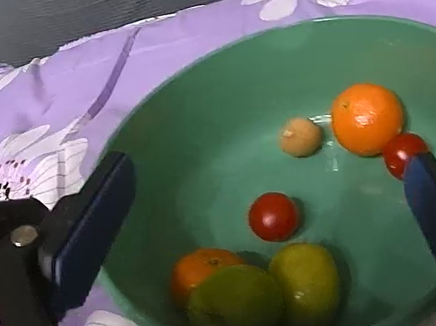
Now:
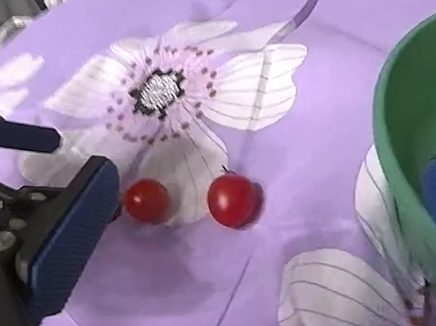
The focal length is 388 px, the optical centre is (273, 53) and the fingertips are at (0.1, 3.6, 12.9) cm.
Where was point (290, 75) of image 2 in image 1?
[78, 168]
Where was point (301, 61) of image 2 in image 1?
[84, 154]
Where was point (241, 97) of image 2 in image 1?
[48, 196]
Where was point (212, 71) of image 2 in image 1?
[27, 179]
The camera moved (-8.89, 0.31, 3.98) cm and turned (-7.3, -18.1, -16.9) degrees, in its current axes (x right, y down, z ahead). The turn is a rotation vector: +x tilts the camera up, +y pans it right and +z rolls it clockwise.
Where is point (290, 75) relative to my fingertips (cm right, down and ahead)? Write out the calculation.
In image 1: (78, 168)
Lens distortion: too large to triangulate
Depth by eye ≈ 27.6 cm
Right of the camera = (x - centre x) × depth / focal length = (290 - 273) × 27.6 / 388 = 1.2 cm
Down from the camera = (y - centre y) × depth / focal length = (75 - 53) × 27.6 / 388 = 1.6 cm
From the fingertips = (right, down, depth) - fingertips = (1.2, 1.6, 27.6) - (0.1, 3.6, 12.9) = (1.1, -2.0, 14.7) cm
Would the fingertips close on that exact spot? no
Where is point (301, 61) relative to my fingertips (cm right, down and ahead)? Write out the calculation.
In image 1: (84, 154)
Lens distortion: too large to triangulate
Depth by eye ≈ 27.9 cm
Right of the camera = (x - centre x) × depth / focal length = (301 - 273) × 27.9 / 388 = 2.0 cm
Down from the camera = (y - centre y) × depth / focal length = (61 - 53) × 27.9 / 388 = 0.6 cm
From the fingertips = (right, down, depth) - fingertips = (2.0, 0.6, 27.9) - (0.1, 3.6, 12.9) = (1.9, -3.0, 15.0) cm
Would the fingertips close on that exact spot? no
